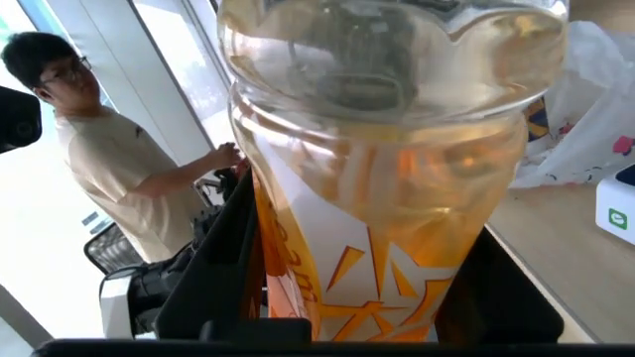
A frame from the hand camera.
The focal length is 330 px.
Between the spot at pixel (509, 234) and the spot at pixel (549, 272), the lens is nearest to the spot at pixel (549, 272).
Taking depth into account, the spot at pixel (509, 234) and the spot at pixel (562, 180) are 92 millimeters apart.
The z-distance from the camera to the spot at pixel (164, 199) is 1232 millimeters.
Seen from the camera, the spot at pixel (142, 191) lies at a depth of 1173 millimeters.
